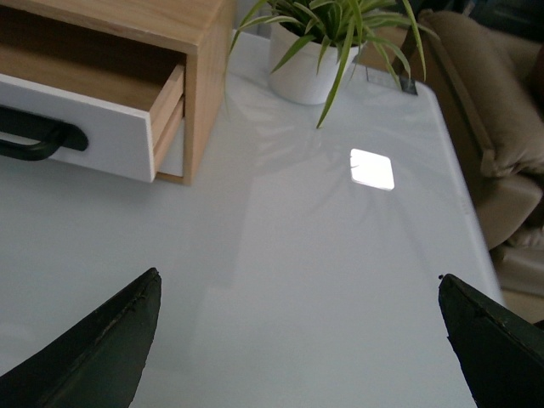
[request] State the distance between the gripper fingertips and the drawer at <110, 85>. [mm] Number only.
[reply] 372
